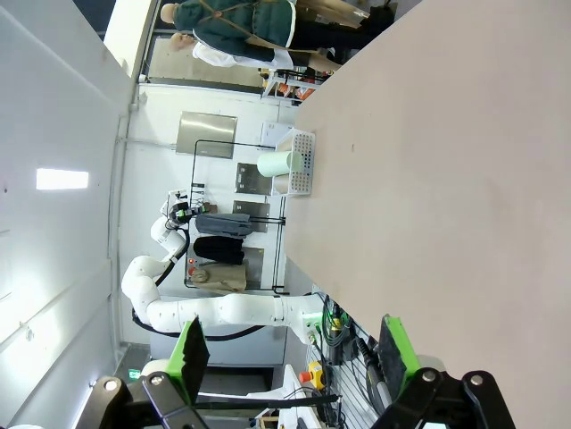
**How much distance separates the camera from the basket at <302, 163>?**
949 millimeters.

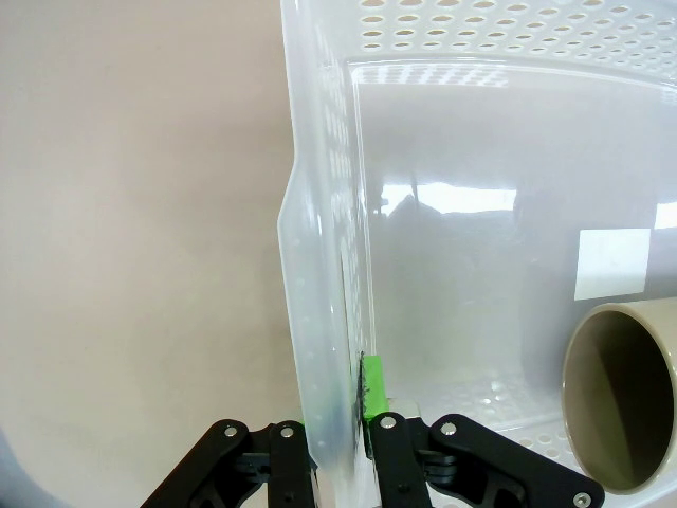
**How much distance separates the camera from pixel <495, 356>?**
175 millimeters.

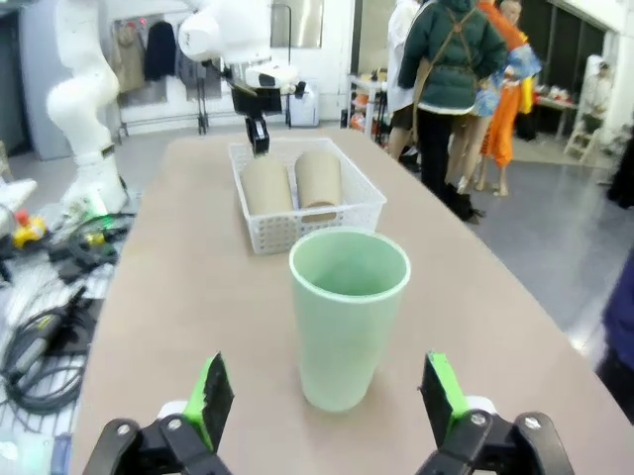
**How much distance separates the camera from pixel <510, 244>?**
2166 millimeters.

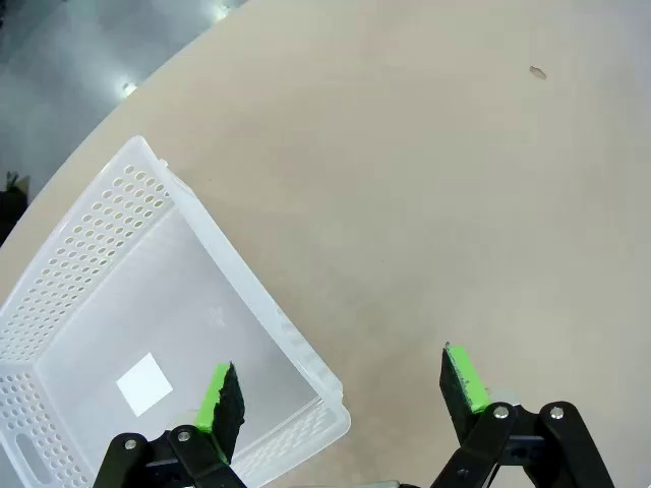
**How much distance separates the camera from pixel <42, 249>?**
210 millimeters.

